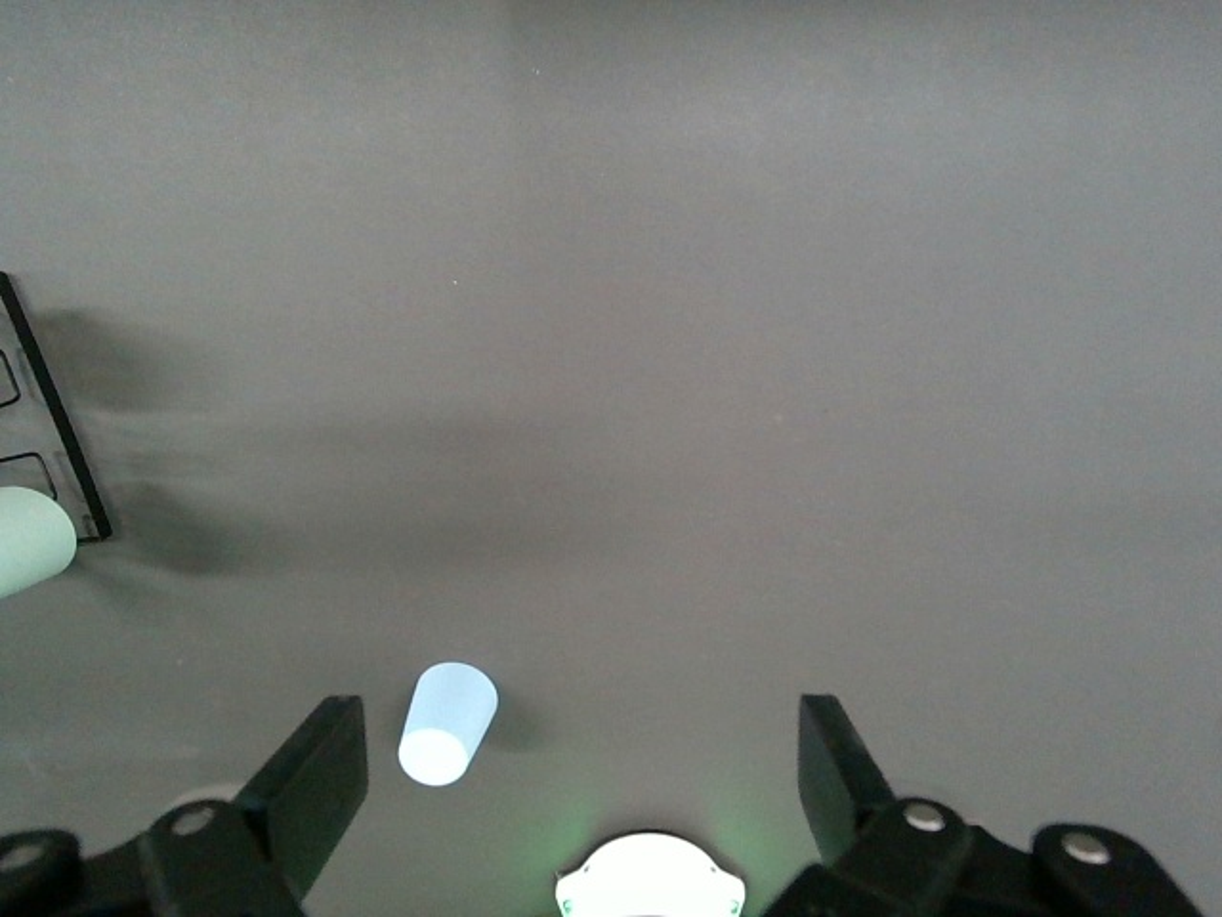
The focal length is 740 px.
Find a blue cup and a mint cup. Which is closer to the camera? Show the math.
Blue cup: pixel (451, 723), depth ≈ 60.8 cm
Mint cup: pixel (29, 543), depth ≈ 51.8 cm
Compare the depths: 51.8 < 60.8
Answer: mint cup
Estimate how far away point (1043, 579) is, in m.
0.628
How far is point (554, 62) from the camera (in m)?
0.506
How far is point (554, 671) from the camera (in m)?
0.673
